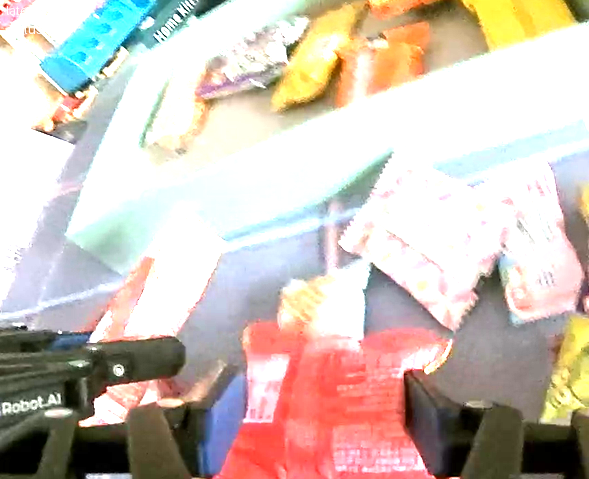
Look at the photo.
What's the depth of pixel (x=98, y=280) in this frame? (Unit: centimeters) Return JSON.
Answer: {"answer_cm": 40.7}
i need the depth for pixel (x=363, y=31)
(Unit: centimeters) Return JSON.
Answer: {"answer_cm": 38.9}
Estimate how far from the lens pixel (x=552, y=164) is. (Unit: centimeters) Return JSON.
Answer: {"answer_cm": 23.4}
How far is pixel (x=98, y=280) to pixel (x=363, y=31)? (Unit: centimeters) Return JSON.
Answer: {"answer_cm": 30.0}
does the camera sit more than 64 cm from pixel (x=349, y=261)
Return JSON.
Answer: {"answer": false}
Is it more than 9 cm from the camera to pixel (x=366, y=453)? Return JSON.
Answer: {"answer": true}
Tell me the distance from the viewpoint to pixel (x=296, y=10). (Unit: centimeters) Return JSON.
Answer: {"answer_cm": 44.6}
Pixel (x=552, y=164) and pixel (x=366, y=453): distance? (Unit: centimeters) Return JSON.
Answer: {"answer_cm": 18.4}
